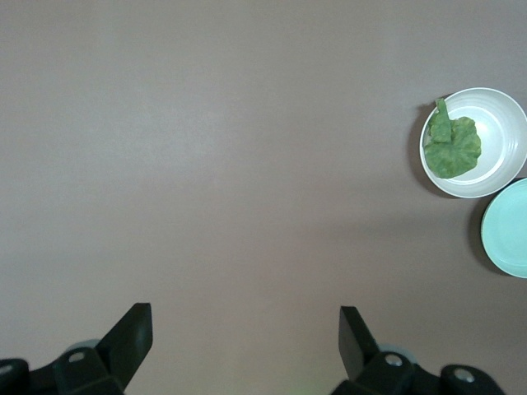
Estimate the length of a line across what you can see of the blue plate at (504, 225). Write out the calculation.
Real size: about 15.7 cm
Edge pixels: (504, 189), (504, 271)
Apparent size = 271 - 189 = 82 px
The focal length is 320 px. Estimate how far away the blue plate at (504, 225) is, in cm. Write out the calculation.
Distance = focal length * real size / apparent size = 320 * 15.7 / 82 = 61.3 cm
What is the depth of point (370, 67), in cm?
58.6
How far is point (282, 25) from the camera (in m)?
0.579
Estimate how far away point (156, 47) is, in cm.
59.0
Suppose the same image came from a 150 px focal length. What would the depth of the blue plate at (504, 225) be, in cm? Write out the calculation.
Distance = focal length * real size / apparent size = 150 * 15.7 / 82 = 28.7 cm
